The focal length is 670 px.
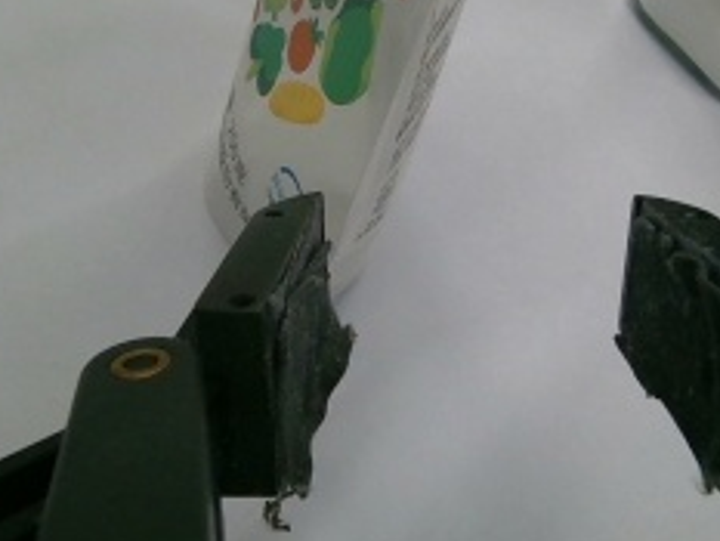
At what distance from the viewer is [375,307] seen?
0.578 feet

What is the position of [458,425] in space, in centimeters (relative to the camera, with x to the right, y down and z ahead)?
(2.5, 3.9, 16.9)

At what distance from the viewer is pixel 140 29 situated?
192 mm

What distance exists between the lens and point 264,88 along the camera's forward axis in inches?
5.36

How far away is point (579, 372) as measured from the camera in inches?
7.36

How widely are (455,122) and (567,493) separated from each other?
4.55 inches

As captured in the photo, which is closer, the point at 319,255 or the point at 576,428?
the point at 319,255

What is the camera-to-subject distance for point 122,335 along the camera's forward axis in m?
0.153

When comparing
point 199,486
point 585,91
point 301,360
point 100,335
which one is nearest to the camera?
point 199,486

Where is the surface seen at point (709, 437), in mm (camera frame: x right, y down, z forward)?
(43, 20, 80)

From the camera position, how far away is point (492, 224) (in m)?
0.200

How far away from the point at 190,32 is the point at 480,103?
9.4 centimetres

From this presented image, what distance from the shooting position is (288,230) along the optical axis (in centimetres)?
9.3

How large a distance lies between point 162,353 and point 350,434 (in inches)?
3.65

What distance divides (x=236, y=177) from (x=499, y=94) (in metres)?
0.114

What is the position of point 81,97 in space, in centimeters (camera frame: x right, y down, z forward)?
(-7.1, -4.5, 17.7)

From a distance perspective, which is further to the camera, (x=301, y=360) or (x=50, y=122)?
(x=50, y=122)

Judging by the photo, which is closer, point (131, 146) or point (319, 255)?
point (319, 255)

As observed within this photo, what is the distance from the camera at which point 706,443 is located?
0.081 m

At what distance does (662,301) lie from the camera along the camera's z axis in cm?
9.1

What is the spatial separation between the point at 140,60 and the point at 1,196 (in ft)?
0.177

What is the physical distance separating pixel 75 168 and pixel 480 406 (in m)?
0.117

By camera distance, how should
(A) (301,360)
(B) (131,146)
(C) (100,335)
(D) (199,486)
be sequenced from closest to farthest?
(D) (199,486) → (A) (301,360) → (C) (100,335) → (B) (131,146)
